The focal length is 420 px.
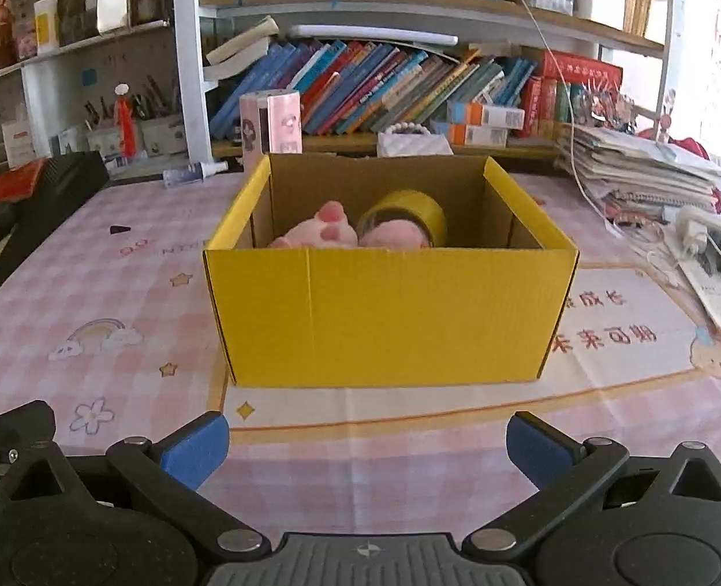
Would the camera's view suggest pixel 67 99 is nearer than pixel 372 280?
No

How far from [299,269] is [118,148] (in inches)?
32.61

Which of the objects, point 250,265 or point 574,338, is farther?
point 574,338

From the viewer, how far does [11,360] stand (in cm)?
32.5

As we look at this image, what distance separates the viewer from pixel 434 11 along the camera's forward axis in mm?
685

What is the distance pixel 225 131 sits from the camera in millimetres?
773

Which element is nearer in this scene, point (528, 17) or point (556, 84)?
point (528, 17)

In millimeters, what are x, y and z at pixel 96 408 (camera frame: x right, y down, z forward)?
(-211, 89, 288)

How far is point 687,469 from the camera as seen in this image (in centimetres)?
6.6

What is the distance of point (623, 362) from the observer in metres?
0.337

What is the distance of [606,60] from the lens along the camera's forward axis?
874mm

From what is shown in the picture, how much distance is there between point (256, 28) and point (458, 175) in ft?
1.694

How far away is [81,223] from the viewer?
1.938 ft

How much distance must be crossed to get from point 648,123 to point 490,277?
2.796 feet

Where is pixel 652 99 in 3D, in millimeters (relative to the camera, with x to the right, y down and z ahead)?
(680, -464, 769)

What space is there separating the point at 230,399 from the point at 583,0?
2.791 ft

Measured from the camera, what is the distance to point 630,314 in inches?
15.63
